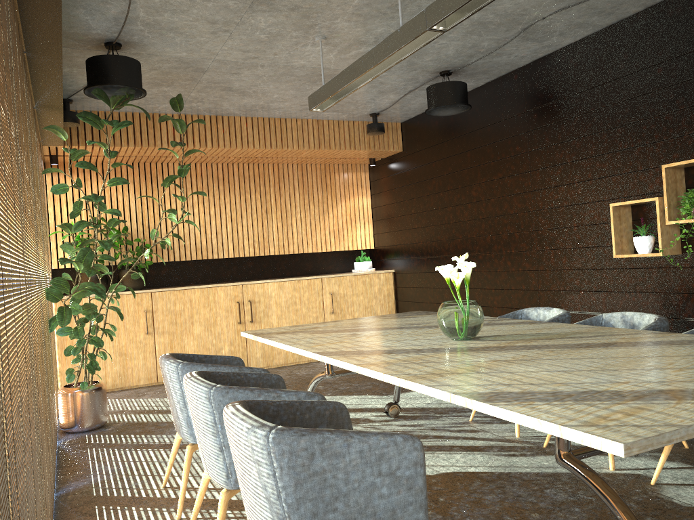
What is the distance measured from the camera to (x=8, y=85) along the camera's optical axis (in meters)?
2.45

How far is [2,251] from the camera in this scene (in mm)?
1735

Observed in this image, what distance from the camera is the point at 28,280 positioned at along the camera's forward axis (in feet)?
9.45

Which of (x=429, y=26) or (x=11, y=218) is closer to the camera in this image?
(x=11, y=218)

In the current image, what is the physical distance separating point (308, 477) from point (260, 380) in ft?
4.98

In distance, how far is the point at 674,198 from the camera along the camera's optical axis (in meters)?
4.96

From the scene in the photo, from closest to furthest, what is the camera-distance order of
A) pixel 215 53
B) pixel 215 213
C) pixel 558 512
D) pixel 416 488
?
pixel 416 488, pixel 558 512, pixel 215 53, pixel 215 213

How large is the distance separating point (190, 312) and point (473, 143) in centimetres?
435

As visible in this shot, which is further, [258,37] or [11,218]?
[258,37]

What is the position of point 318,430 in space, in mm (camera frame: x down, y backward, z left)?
(593, -2091, 98)

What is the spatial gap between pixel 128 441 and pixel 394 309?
503cm

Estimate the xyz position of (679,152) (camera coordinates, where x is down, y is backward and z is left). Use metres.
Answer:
(-0.91, -5.05, -2.79)

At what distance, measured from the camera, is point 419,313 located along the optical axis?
222 inches

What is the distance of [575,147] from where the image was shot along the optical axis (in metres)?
6.06

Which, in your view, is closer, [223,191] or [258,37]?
[258,37]

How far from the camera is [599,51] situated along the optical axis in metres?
5.72

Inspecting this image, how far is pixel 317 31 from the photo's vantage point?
5255mm

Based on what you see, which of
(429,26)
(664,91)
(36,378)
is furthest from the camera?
(664,91)

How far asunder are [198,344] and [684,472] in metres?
6.08

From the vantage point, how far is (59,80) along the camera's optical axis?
4.79m

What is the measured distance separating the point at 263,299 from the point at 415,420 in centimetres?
381

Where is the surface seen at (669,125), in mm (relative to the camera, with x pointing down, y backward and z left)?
(-1144, -5111, -2746)

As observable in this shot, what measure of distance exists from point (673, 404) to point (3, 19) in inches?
113
